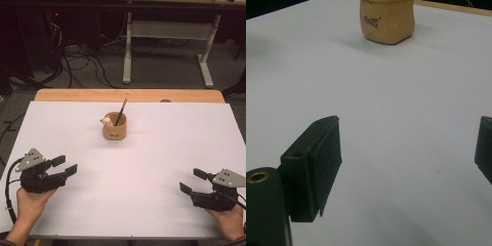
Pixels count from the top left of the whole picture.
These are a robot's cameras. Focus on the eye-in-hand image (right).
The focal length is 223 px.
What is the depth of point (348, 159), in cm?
17.8
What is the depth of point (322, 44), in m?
0.352
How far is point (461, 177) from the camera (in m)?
0.155
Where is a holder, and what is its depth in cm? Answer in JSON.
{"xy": [385, 20], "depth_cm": 30.1}
